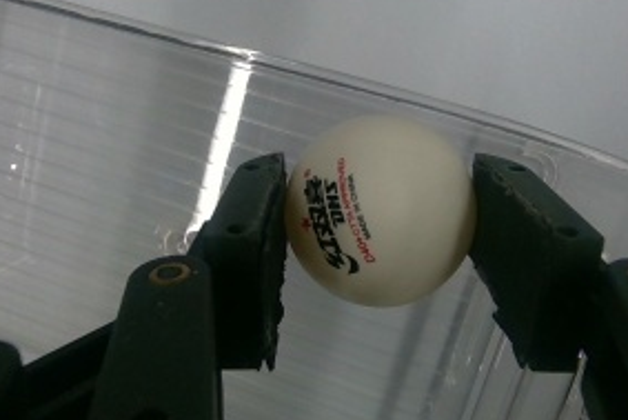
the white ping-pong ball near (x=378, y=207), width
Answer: 0.034 metres.
